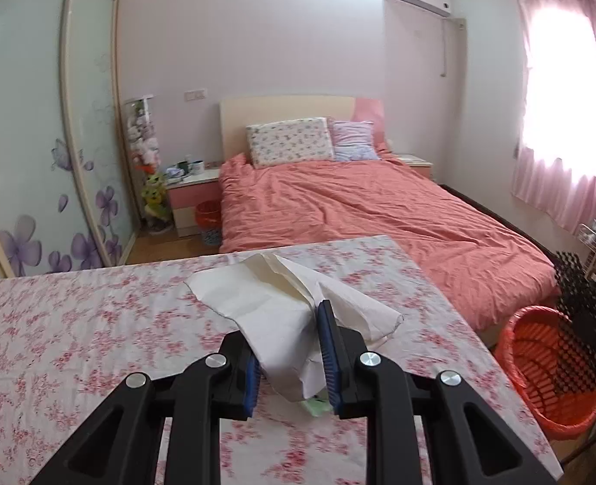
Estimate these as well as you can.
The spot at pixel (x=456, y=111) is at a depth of 99.8 in.
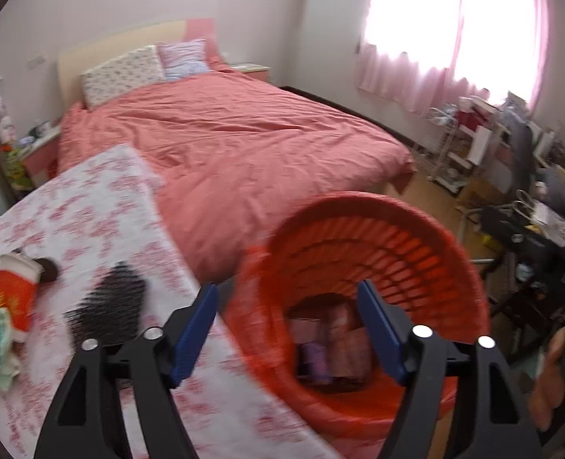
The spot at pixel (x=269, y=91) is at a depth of 53.5 in.
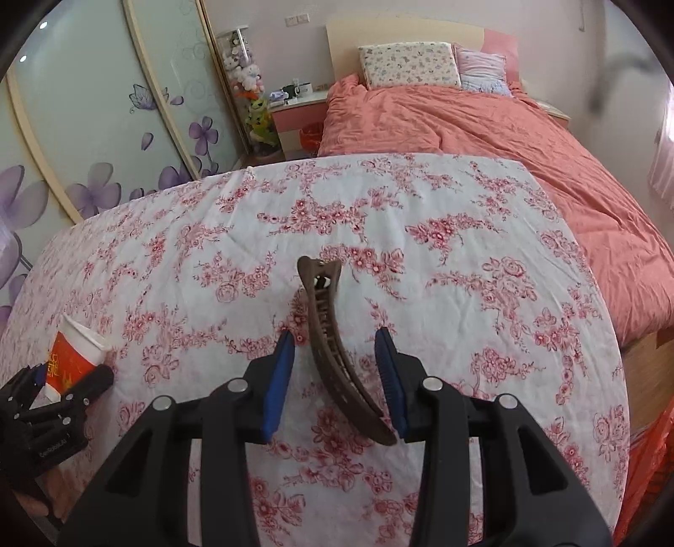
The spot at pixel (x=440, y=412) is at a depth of 2.4 in.
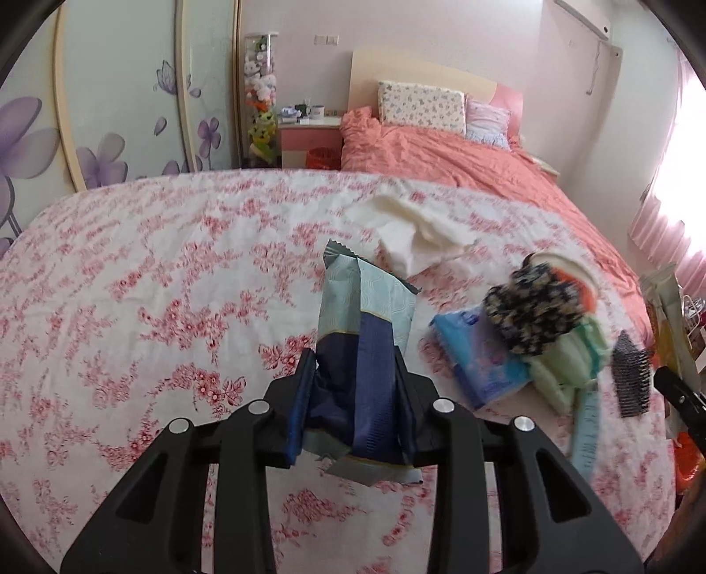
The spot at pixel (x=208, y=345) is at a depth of 6.7 in.
